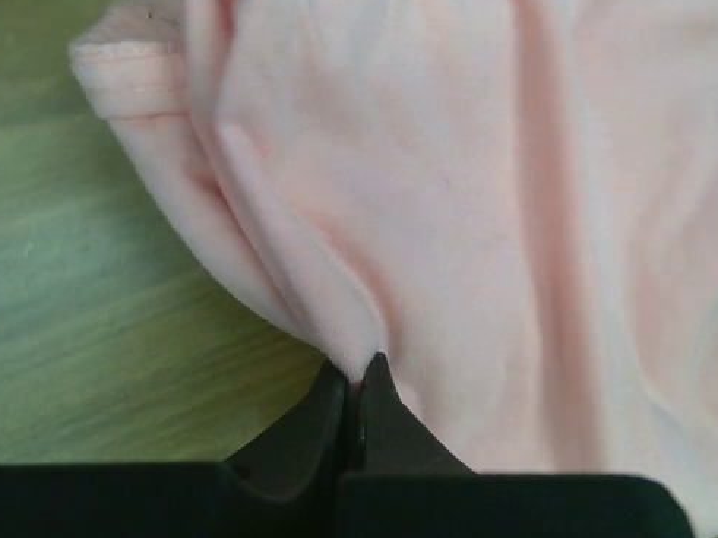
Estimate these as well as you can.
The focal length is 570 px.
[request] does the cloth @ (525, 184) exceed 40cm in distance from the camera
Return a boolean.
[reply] False
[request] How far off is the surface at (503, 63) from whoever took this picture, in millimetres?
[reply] Approx. 173mm
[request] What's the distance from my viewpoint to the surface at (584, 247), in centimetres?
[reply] Approx. 16.7cm
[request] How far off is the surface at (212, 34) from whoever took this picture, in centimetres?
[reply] Approx. 13.1cm
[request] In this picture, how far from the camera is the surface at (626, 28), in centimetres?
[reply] Approx. 18.5cm
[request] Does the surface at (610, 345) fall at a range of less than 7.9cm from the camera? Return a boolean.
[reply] False
